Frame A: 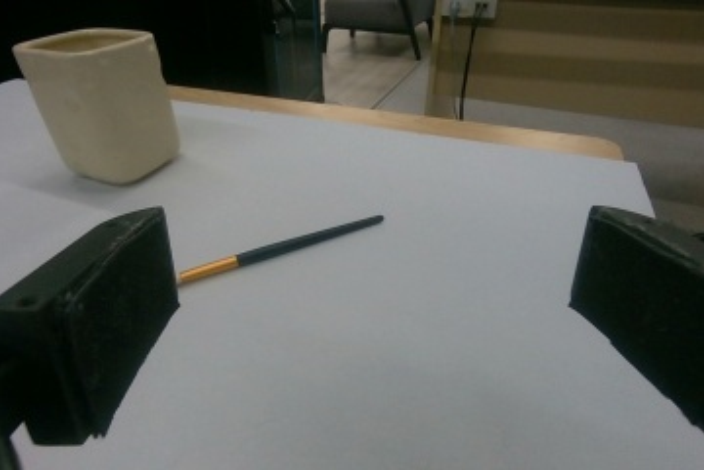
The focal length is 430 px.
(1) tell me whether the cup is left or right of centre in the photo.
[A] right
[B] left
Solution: B
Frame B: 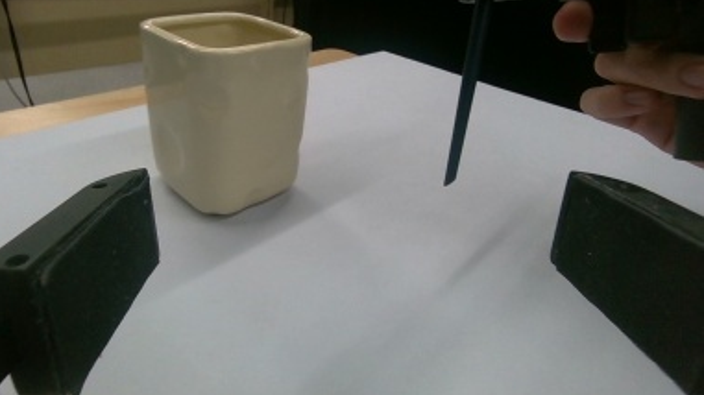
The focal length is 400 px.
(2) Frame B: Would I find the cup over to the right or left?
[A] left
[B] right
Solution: A
